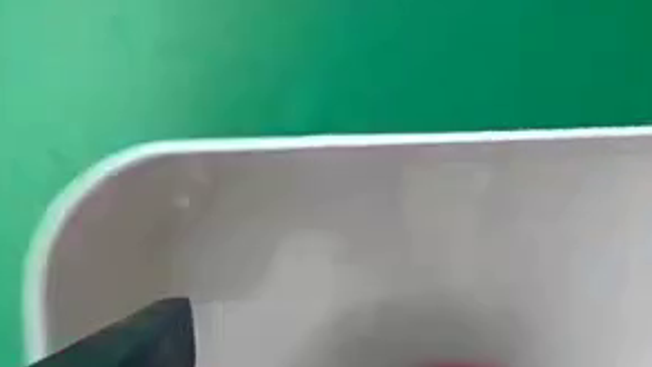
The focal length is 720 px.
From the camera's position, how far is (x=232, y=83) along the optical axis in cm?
20.6

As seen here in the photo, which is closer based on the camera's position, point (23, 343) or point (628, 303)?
point (23, 343)

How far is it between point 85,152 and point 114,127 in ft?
0.03

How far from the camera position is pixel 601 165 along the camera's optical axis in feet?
0.72

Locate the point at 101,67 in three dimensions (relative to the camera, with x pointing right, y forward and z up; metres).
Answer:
(-0.060, 0.200, 0.031)

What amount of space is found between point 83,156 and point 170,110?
2.6 cm

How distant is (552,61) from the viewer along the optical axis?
222mm

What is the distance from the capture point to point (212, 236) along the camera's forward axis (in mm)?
208

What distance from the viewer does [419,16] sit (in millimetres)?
214

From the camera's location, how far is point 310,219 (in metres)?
0.21

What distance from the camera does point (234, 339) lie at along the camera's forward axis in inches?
8.30

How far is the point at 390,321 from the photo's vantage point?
0.717 ft

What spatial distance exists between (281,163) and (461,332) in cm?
7.8

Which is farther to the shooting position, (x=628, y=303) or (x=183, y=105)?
(x=628, y=303)

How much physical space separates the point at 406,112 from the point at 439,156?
1.7cm

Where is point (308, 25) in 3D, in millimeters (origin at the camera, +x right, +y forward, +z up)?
(-5, 209, 45)

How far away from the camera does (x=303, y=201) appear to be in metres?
0.21

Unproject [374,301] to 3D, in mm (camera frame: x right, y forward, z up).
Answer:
(15, 217, -36)
